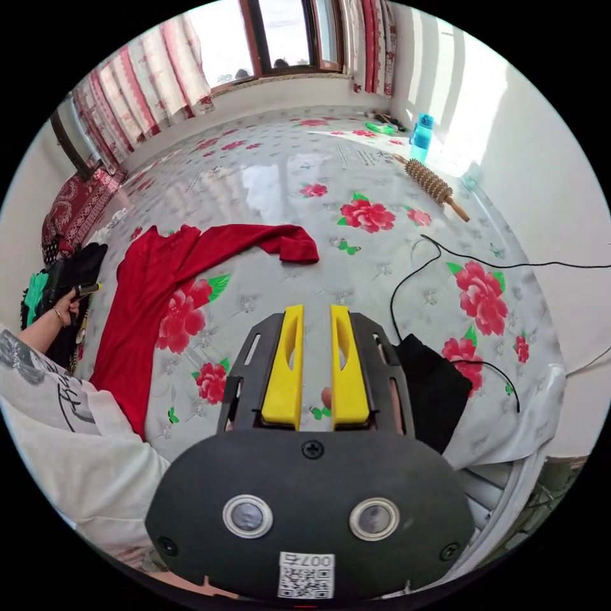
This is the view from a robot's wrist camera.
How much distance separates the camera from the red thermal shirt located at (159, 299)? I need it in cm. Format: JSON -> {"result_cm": 50.2}
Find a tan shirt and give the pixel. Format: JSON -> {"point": null}
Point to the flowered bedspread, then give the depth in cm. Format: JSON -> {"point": [382, 267], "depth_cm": 49.4}
